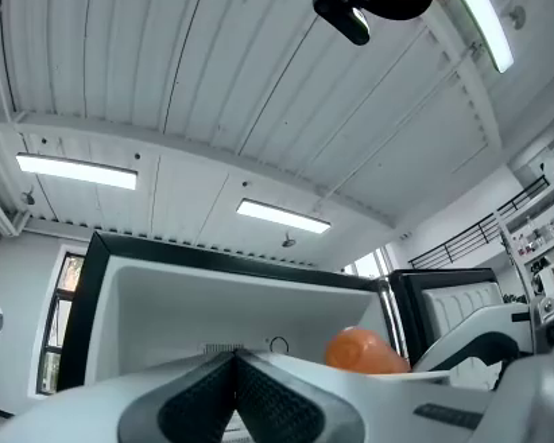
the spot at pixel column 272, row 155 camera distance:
206 cm.
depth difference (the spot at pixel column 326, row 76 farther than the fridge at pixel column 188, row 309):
131 cm.
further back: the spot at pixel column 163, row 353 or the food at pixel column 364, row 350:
The spot at pixel column 163, row 353.
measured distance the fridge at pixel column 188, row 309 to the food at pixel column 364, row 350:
20 cm.
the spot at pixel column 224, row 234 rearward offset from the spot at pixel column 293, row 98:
143 cm.
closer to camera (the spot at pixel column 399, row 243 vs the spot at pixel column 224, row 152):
The spot at pixel column 224, row 152.
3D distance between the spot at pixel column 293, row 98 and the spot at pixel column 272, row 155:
58 cm.
